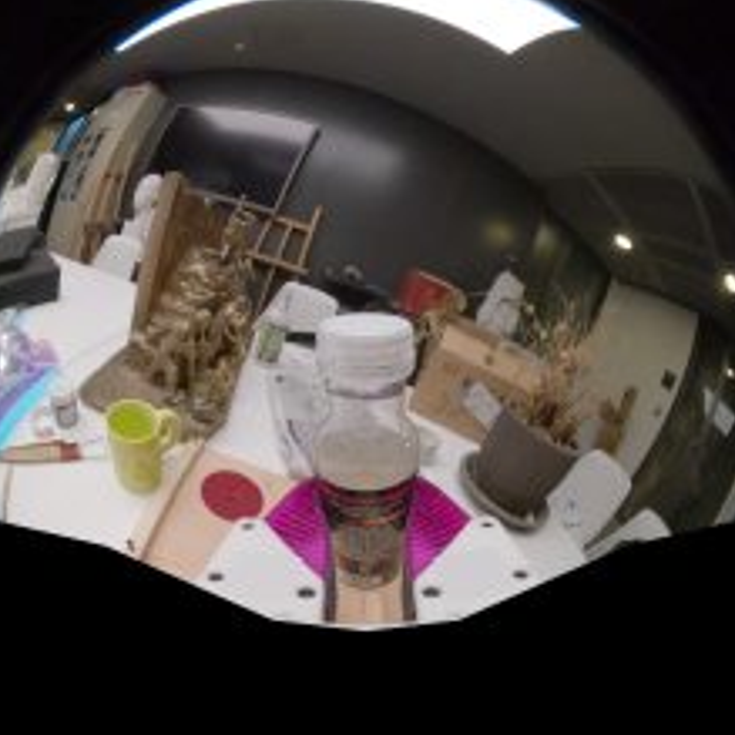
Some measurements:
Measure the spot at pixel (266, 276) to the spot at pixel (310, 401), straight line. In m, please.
1.85
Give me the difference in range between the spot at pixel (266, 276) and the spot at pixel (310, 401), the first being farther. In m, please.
1.52
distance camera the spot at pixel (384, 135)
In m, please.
1.90
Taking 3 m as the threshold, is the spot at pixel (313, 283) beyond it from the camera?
nope
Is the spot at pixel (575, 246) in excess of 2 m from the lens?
yep
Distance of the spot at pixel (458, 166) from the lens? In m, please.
2.07
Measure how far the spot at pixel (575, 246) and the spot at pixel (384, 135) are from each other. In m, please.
2.67
